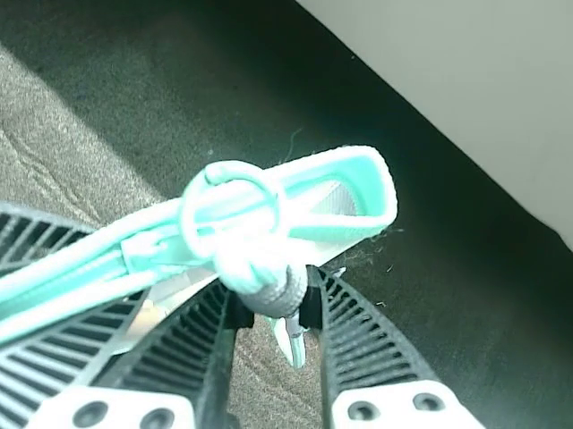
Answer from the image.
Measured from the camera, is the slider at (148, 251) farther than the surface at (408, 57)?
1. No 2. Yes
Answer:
1
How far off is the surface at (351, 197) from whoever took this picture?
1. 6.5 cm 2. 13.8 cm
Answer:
2
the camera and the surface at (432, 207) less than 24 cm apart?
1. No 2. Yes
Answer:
1
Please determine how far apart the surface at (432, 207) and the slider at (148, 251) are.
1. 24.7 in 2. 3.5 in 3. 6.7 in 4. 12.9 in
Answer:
4
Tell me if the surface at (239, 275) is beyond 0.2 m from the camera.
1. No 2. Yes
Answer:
1
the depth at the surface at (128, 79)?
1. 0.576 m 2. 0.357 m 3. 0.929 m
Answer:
2
